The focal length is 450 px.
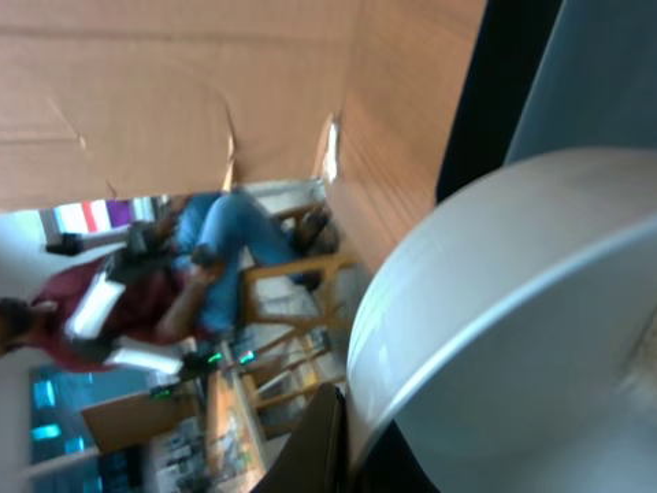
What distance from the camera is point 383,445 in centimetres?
6.6

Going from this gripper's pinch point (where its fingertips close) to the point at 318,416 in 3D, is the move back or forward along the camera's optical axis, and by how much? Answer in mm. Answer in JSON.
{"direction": "back", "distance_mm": 19}

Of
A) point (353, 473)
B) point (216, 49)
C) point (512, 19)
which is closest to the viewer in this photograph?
point (353, 473)

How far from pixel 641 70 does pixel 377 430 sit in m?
0.204

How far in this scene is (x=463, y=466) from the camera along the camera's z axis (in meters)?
0.132

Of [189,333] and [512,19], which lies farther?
[189,333]

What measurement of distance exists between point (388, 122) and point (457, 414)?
29.1 centimetres

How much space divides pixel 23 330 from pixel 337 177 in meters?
1.448

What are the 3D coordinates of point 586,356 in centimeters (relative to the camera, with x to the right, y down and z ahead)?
(7.9, 3.4, 13.2)

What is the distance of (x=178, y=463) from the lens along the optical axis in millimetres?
3531

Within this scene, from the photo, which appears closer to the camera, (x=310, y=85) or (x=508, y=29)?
(x=508, y=29)

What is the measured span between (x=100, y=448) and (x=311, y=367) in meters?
2.056

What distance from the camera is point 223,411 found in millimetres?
1544

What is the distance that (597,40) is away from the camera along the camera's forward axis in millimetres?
201

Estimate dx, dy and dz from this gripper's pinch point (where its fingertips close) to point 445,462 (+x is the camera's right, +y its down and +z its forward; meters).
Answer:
(0.032, 0.030, 0.035)

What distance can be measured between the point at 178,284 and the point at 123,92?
129.9cm

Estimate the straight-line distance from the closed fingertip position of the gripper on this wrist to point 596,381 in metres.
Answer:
0.089

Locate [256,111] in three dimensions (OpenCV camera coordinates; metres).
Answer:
(-0.066, -0.124, 0.413)

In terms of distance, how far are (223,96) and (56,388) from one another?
4187mm

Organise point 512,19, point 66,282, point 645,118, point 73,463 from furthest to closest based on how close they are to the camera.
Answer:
point 73,463 > point 66,282 > point 512,19 > point 645,118

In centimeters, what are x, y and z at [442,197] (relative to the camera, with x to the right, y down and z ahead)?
(7.0, -3.0, 26.8)

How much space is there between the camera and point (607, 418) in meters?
0.131

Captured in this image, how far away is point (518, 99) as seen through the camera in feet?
0.797

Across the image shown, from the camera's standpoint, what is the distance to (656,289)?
11.8 cm

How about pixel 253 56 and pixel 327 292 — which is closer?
pixel 253 56

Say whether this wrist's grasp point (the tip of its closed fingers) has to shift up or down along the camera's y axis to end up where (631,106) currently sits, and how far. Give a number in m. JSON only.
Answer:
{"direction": "up", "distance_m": 0.097}

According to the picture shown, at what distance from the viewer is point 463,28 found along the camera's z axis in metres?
0.281
